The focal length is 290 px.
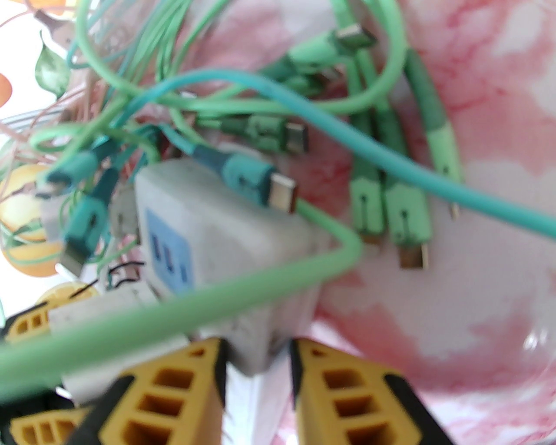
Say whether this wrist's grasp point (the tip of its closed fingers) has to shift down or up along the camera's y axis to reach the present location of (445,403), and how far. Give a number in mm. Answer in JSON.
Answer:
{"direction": "down", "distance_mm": 17}

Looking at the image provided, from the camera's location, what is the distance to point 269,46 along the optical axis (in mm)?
82

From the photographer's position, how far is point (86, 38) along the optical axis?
6.3 centimetres

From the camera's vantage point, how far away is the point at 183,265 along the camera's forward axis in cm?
9.4

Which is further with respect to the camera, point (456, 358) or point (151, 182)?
point (151, 182)

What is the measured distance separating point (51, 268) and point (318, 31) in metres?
0.754

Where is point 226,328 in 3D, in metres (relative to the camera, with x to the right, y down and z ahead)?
(-0.010, 0.036, 0.084)

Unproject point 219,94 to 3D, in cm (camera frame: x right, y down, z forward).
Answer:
(-1.4, -4.1, 9.5)

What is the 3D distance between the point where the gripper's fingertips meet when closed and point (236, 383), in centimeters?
1.9

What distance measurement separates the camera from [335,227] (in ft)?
0.238

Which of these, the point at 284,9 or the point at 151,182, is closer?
the point at 284,9

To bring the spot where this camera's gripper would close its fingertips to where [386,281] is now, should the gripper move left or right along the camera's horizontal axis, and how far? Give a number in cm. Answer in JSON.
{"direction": "right", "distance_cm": 3.4}

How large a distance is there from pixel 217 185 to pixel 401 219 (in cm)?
5.3

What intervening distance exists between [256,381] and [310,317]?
3.0 cm

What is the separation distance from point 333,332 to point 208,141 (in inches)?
3.50

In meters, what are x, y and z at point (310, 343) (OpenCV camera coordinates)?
(0.015, 0.041, 0.082)

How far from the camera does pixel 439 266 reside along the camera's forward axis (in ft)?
0.204

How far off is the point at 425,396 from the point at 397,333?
1.21 inches

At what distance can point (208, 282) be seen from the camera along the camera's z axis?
8.5 centimetres

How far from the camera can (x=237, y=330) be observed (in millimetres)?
80

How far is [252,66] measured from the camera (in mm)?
90

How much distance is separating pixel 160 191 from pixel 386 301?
0.259 ft

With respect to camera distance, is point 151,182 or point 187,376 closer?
point 187,376

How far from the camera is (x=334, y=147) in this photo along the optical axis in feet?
0.253

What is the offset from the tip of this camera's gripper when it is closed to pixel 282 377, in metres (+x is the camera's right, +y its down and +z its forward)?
(0.006, 0.014, 0.007)
